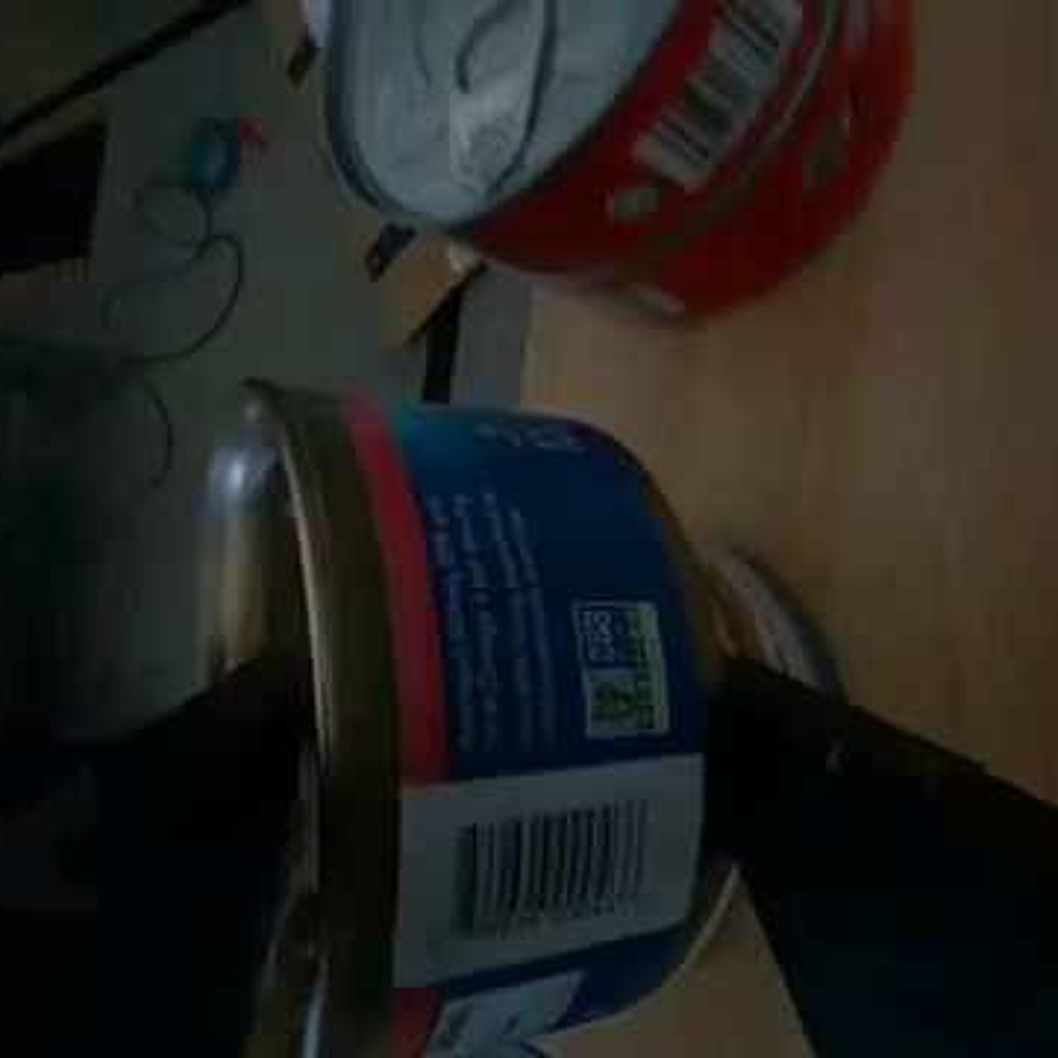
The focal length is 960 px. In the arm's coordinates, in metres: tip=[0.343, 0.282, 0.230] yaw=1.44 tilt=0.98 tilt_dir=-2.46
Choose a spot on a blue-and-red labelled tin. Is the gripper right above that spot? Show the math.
Blue-and-red labelled tin: pixel (515, 630)
Going straight down, the gripper lands at: (836, 729)
Offset right in the picture: about 0.017 m (as if seen from straight overhead; perspective puts the point's pixel left of the landing spot)
Offset up in the picture: about 0.004 m
Picture right, in the arm's axes = (cos(yaw), sin(yaw)) = (cos(1.44), sin(1.44)) = (0.130, 0.991)
Picture up, in the arm's axes = (-sin(yaw), cos(yaw)) = (-0.991, 0.130)
Move = offset right * picture right + offset up * picture up = 0.017 * (0.130, 0.991) + 0.004 * (-0.991, 0.130) = (-0.002, 0.017) m
Target = tip + move = (0.343, 0.282) + (-0.002, 0.017) = (0.341, 0.299) m
Length of the move = sqrt((-0.002)^2 + 0.017^2) = 0.017 m
Lined up (within 0.02 m)? 0.017 < 0.02, so yes
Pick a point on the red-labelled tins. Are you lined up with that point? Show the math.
Red-labelled tins: pixel (618, 133)
Going straight down, the gripper lands at: (836, 729)
Offset right in the picture: about 0.007 m (as if seen from straight overhead; perspective puts the point's pixel left of the landing spot)
Offset up in the picture: about 0.082 m
Picture right, in the arm's axes = (cos(yaw), sin(yaw)) = (cos(1.44), sin(1.44)) = (0.130, 0.991)
Picture up, in the arm's axes = (-sin(yaw), cos(yaw)) = (-0.991, 0.130)
Move = offset right * picture right + offset up * picture up = 0.007 * (0.130, 0.991) + 0.082 * (-0.991, 0.130) = (-0.080, 0.018) m
Target = tip + move = (0.343, 0.282) + (-0.080, 0.018) = (0.263, 0.300) m
Length of the move = sqrt((-0.080)^2 + 0.018^2) = 0.082 m
Lined up (within 0.02 m)? 0.082 >= 0.02, so no
